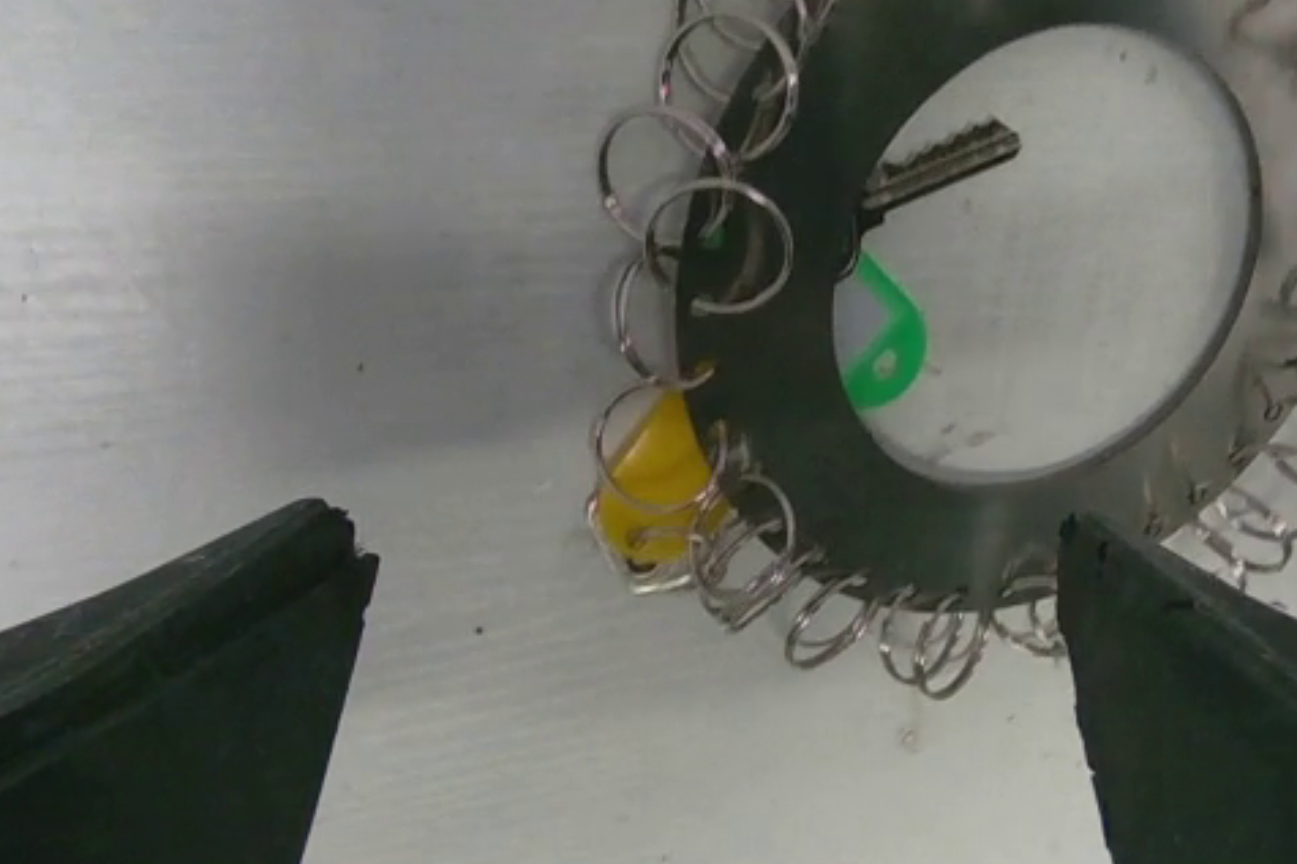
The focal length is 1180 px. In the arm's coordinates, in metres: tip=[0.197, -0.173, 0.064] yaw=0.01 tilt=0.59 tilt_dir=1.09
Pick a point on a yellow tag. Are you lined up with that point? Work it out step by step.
Yellow tag: pixel (658, 467)
Going straight down, the gripper lands at: (616, 376)
Error right in the image ≈ 0.006 m
Error up in the image ≈ -0.017 m
Image right, in the arm's axes = (cos(yaw), sin(yaw)) = (cos(0.01), sin(0.01)) = (1.000, 0.010)
Image up, in the arm's axes = (-sin(yaw), cos(yaw)) = (-0.010, 1.000)
Move = error right × image right + error up × image up = 0.006 × (1.000, 0.010) + (-0.017) × (-0.010, 1.000) = (0.006, -0.017) m
Goal = tip + move = (0.197, -0.173) + (0.006, -0.017) = (0.203, -0.190) m
Distance to move = √(0.006² + (-0.017)²) = 0.018 m
Lined up (within 0.02 m)? 0.018 < 0.02, so yes
